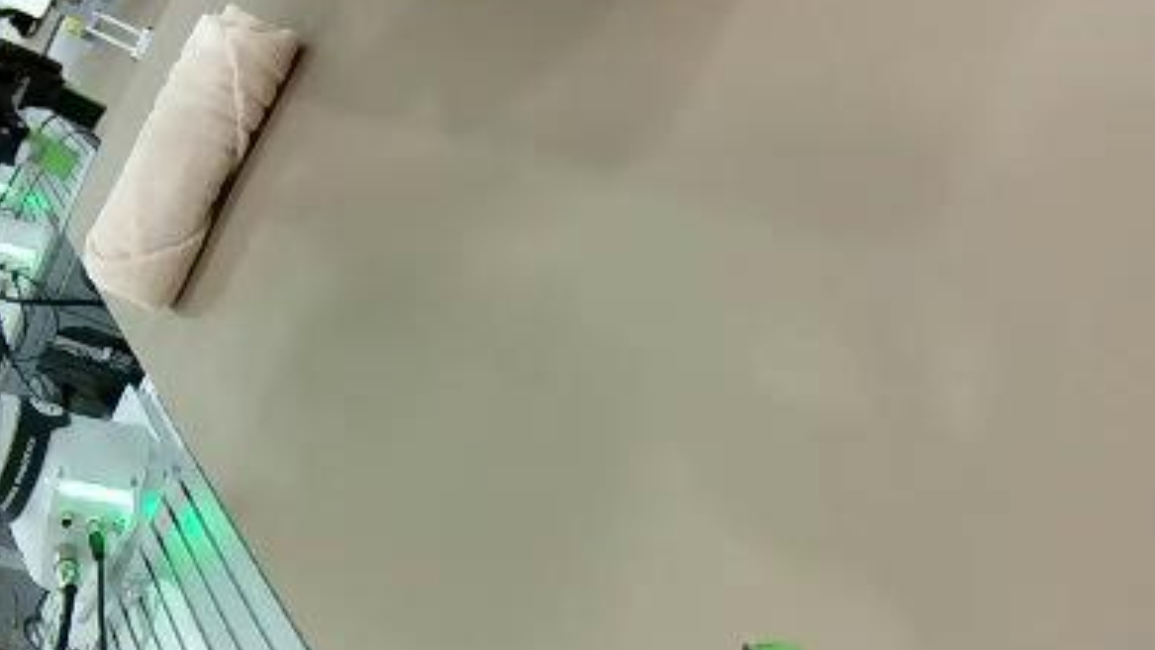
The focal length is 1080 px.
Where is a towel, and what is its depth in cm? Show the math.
Position in the image: (146, 238)
Endpoints: (119, 295), (254, 18)
Apparent span = sqrt((254 - 119)^2 + (295 - 18)^2) = 308 px
Real span ≈ 21.3 cm
Depth = focal length * real span / apparent span = 1080 * 21.3 / 308 = 74.7 cm
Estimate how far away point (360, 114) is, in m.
0.598
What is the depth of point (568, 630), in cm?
33.6
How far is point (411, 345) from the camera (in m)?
0.469
